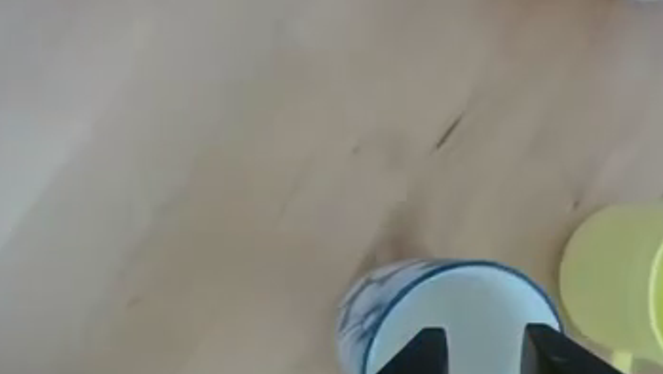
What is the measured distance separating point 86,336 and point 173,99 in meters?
0.119

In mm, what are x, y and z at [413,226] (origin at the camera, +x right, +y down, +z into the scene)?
(44, 22, 330)

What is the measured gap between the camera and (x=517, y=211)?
34.2 centimetres

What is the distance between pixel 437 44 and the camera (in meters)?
0.336

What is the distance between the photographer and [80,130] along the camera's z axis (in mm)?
301

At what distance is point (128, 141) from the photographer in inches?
11.99

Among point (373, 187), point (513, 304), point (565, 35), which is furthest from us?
point (565, 35)

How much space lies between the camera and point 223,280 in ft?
1.016

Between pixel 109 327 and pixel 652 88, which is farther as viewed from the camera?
pixel 652 88

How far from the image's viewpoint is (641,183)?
359 millimetres

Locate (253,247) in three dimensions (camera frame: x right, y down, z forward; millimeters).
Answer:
(-38, 31, 313)

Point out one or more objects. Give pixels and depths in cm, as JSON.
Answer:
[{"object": "small patterned mug", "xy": [485, 327], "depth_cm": 22.2}]

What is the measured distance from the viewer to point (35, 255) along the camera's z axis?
29.5 centimetres

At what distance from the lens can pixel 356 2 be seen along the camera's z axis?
328 mm

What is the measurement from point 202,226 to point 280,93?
0.076 meters

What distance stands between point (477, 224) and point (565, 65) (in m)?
0.108

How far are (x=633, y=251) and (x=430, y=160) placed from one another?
115 millimetres

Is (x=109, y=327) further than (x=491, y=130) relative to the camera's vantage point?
No
